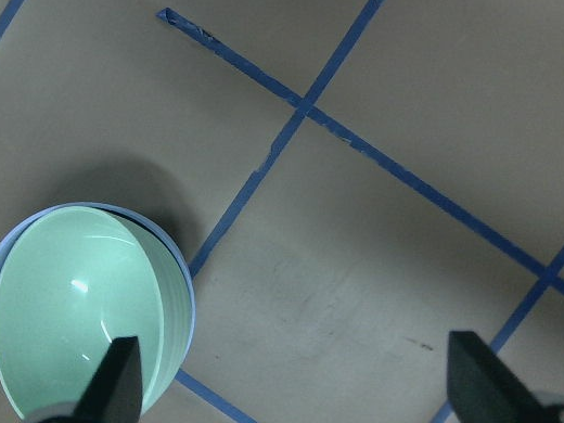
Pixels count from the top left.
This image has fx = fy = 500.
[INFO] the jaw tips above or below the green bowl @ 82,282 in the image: below
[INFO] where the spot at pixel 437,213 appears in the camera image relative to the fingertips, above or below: above
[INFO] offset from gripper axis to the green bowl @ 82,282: left: 15.0 cm, then down: 6.6 cm
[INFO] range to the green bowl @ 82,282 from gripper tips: 29.1 cm
